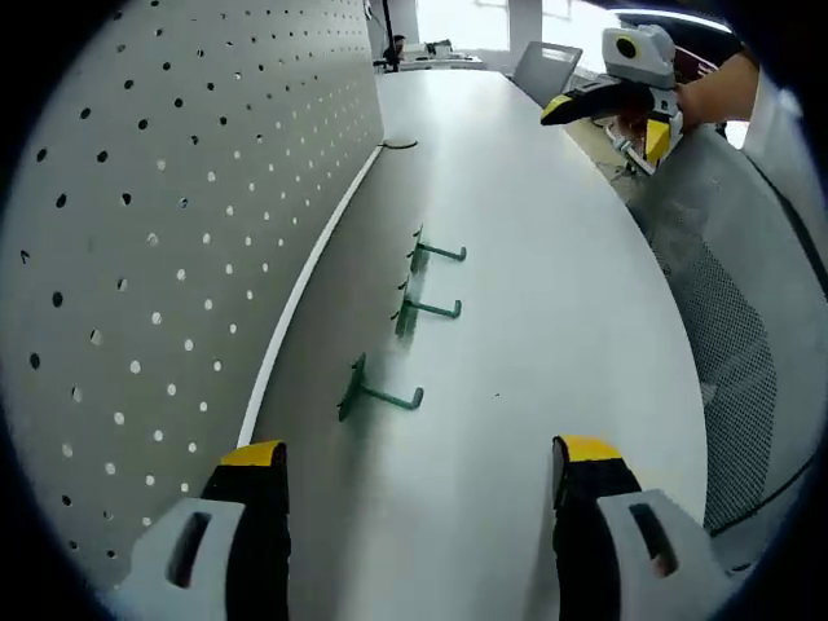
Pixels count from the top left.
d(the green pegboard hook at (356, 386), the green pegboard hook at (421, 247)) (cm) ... 13
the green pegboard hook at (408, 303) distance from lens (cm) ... 20
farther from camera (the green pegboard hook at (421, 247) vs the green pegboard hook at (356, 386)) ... green pegboard hook at (421, 247)
